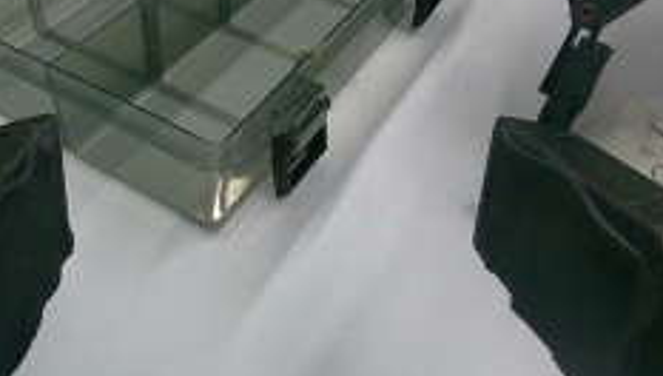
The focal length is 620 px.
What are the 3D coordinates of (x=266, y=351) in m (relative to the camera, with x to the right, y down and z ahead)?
(-0.019, 0.045, 0.171)

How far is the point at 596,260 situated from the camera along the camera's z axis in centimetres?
8.6

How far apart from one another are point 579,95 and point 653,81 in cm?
7.5

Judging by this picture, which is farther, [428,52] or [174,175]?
[428,52]

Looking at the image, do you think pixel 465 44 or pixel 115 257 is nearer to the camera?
pixel 115 257

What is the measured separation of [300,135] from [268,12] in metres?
0.110

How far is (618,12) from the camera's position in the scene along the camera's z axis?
0.212 metres

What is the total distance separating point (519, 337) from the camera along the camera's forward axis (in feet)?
0.613

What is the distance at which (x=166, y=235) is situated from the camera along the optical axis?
19.2 cm

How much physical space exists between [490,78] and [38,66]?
0.180 metres

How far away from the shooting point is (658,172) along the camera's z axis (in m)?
0.239

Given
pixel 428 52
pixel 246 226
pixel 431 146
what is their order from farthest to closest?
pixel 428 52 → pixel 431 146 → pixel 246 226

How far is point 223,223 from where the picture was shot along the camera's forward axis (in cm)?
19.7

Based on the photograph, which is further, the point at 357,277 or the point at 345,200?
the point at 345,200

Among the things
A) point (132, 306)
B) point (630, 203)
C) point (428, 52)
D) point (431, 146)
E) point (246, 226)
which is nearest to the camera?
point (630, 203)

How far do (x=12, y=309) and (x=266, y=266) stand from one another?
0.113 m

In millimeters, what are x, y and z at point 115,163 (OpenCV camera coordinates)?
(-72, -8, 198)

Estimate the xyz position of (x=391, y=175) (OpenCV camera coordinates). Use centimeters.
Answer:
(2.0, -0.5, 22.4)

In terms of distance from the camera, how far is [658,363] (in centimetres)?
8.3

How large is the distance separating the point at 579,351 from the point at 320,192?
5.13 inches

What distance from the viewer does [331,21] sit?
281 millimetres

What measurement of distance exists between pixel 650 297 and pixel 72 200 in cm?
16.9

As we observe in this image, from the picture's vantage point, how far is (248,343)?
17.2cm
